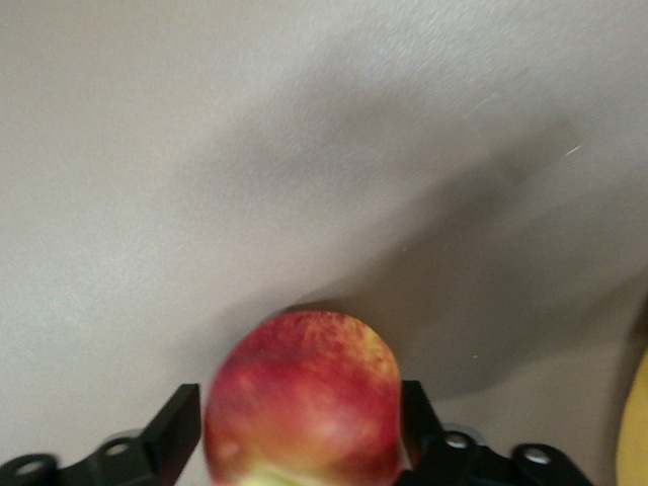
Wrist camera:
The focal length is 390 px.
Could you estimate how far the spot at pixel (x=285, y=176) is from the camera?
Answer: 14.0 cm
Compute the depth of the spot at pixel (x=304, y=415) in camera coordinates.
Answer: 10.2 cm
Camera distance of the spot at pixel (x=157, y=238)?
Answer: 15.9 cm
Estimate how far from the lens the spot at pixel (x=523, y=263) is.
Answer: 13.4 cm
